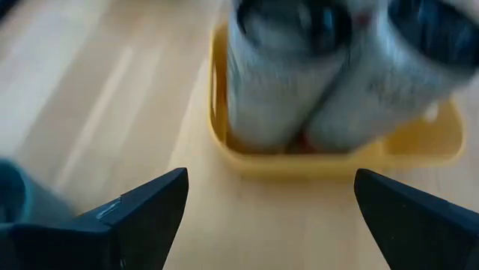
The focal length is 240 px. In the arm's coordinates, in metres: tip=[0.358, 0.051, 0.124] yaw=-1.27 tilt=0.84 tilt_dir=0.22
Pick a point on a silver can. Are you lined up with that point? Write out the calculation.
Silver can: pixel (394, 82)
Where the gripper would land if lowered vertically: (240, 224)
Offset right in the image ≈ 0.064 m
Offset up in the image ≈ 0.045 m
Image right, in the arm's axes = (cos(yaw), sin(yaw)) = (cos(-1.27), sin(-1.27)) = (0.296, -0.955)
Image up, in the arm's axes = (-sin(yaw), cos(yaw)) = (0.955, 0.296)
Move = offset right × image right + offset up × image up = 0.064 × (0.296, -0.955) + 0.045 × (0.955, 0.296) = (0.062, -0.048) m
Goal = tip + move = (0.358, 0.051) + (0.062, -0.048) = (0.420, 0.003) m
Length of the move = √(0.062² + (-0.048)²) = 0.078 m
Lined up (within 0.02 m)? 0.078 ≥ 0.02, so no
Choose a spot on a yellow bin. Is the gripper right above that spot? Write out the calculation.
Yellow bin: pixel (424, 145)
Where the gripper would land if lowered vertically: (240, 224)
Offset right in the image ≈ 0.170 m
Offset up in the image ≈ 0.066 m
Image right, in the arm's axes = (cos(yaw), sin(yaw)) = (cos(-1.27), sin(-1.27)) = (0.296, -0.955)
Image up, in the arm's axes = (-sin(yaw), cos(yaw)) = (0.955, 0.296)
Move = offset right × image right + offset up × image up = 0.170 × (0.296, -0.955) + 0.066 × (0.955, 0.296) = (0.113, -0.143) m
Goal = tip + move = (0.358, 0.051) + (0.113, -0.143) = (0.471, -0.092) m
Length of the move = √(0.113² + (-0.143)²) = 0.182 m
Lined up (within 0.02 m)? 0.182 ≥ 0.02, so no
